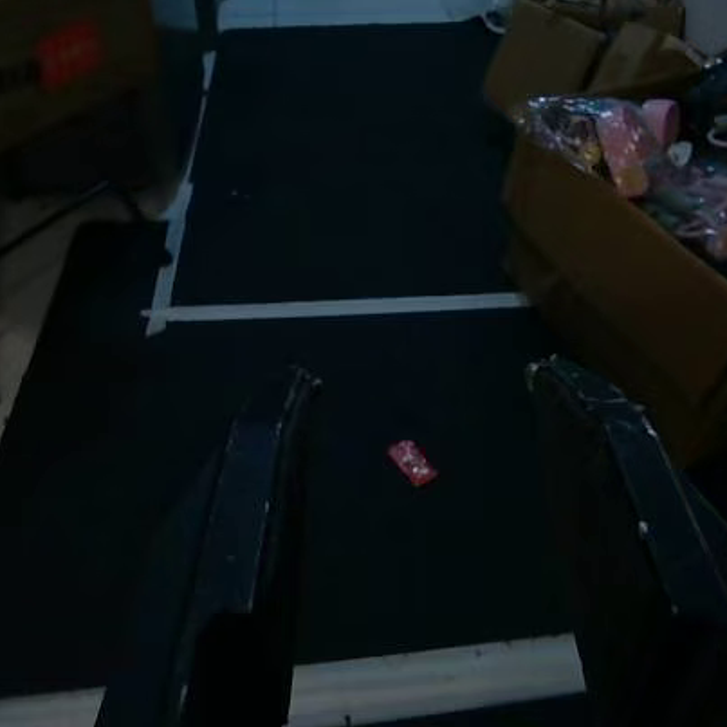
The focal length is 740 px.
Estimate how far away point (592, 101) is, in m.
1.034
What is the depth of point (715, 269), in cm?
88.3
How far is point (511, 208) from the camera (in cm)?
120.2
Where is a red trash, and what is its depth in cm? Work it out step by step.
Location: (412, 462)
Edge pixels: (398, 445), (426, 480)
Apparent size = sqrt((426 - 398)^2 + (480 - 445)^2) = 45 px
Actual size ≈ 6.4 cm
Depth = focal length * actual size / apparent size = 740 * 6.4 / 45 = 105.2 cm
